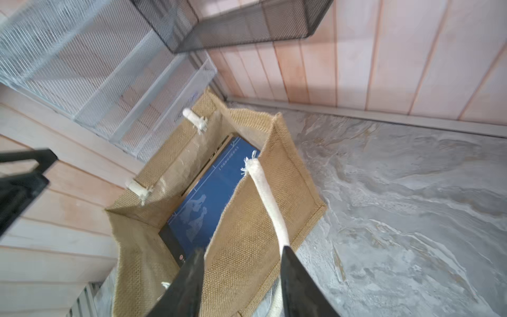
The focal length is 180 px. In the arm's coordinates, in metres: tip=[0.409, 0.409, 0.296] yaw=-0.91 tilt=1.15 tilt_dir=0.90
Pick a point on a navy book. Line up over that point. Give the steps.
Navy book: pixel (187, 231)
Going straight down, the gripper lands at: (321, 284)
Error right in the picture: about -0.166 m
Error up in the picture: about 0.060 m
Picture right, in the arm's axes = (cos(yaw), sin(yaw)) = (cos(-0.91), sin(-0.91)) = (0.614, -0.790)
Picture up, in the arm's axes = (-sin(yaw), cos(yaw)) = (0.790, 0.614)
Move = error right * picture right + error up * picture up = -0.166 * (0.614, -0.790) + 0.060 * (0.790, 0.614) = (-0.055, 0.168) m
Target = tip + move = (0.409, 0.409) + (-0.055, 0.168) = (0.354, 0.577) m
Length of the move = sqrt((-0.055)^2 + 0.168^2) = 0.177 m
Lined up before moving (within 0.02 m)? 0.177 >= 0.02, so no
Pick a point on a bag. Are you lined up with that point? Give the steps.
Bag: pixel (242, 270)
Going straight down, the gripper lands at: (321, 284)
Error right in the picture: about -0.074 m
Error up in the picture: about 0.009 m
Picture right, in the arm's axes = (cos(yaw), sin(yaw)) = (cos(-0.91), sin(-0.91)) = (0.614, -0.790)
Picture up, in the arm's axes = (-sin(yaw), cos(yaw)) = (0.790, 0.614)
Move = error right * picture right + error up * picture up = -0.074 * (0.614, -0.790) + 0.009 * (0.790, 0.614) = (-0.038, 0.064) m
Target = tip + move = (0.409, 0.409) + (-0.038, 0.064) = (0.371, 0.473) m
Length of the move = sqrt((-0.038)^2 + 0.064^2) = 0.074 m
Lined up (within 0.02 m)? 0.074 >= 0.02, so no
